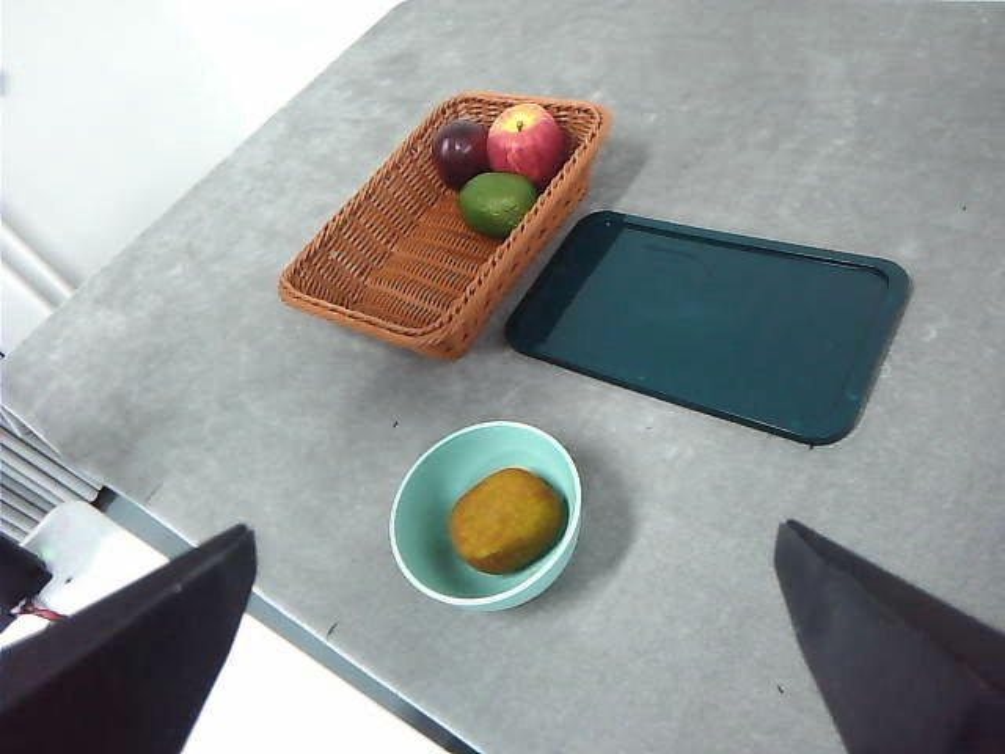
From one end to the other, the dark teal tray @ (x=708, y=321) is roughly 26.8 centimeters.
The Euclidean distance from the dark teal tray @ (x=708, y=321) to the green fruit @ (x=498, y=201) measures 20.0 centimeters.
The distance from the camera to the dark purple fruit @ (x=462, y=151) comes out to 63.8 centimeters.
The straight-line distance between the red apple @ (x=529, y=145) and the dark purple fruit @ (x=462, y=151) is 6.9 centimeters.
